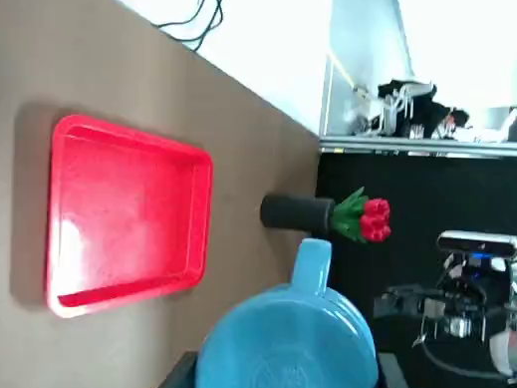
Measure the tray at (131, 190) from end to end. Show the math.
Physical span ≈ 26.2 cm
Endpoints: (125, 303), (133, 129)
Apparent span = √((133 - 125)² + (303 - 129)²) = 174 px
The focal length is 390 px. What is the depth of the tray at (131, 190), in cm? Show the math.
Depth = focal length × physical span / apparent span = 390 × 26.2 / 174 = 58.7 cm
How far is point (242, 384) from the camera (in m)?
0.126
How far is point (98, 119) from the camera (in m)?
0.544
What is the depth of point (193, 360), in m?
0.135
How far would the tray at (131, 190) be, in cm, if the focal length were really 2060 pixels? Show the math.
Depth = focal length × physical span / apparent span = 2060 × 26.2 / 174 = 310.2 cm
